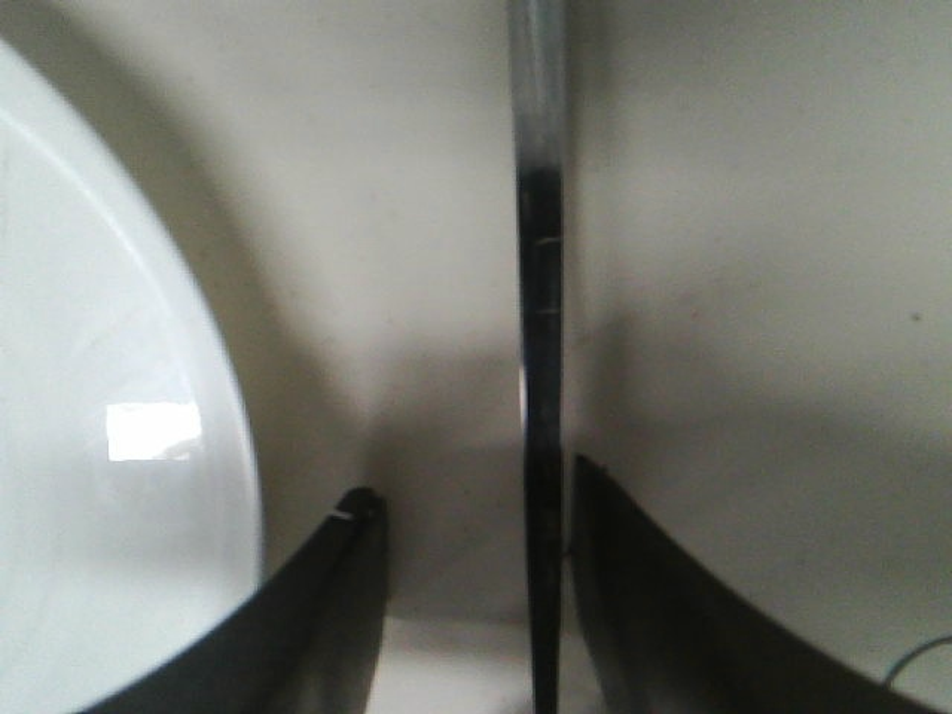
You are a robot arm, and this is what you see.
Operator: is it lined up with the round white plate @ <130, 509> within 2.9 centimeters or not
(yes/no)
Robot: no
